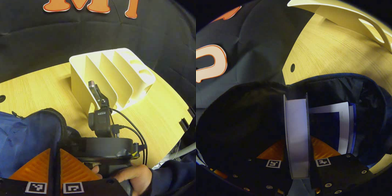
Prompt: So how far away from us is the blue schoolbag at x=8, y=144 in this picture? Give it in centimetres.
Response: 23.3

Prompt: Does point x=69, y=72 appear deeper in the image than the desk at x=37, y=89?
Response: Yes.

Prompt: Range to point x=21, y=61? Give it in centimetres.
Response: 47.8

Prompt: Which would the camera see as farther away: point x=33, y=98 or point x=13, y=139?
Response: point x=33, y=98

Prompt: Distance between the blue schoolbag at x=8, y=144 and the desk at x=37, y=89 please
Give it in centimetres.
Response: 37.6

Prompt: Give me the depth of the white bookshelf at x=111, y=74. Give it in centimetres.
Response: 51.6

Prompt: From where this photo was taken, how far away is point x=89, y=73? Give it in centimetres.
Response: 51.5

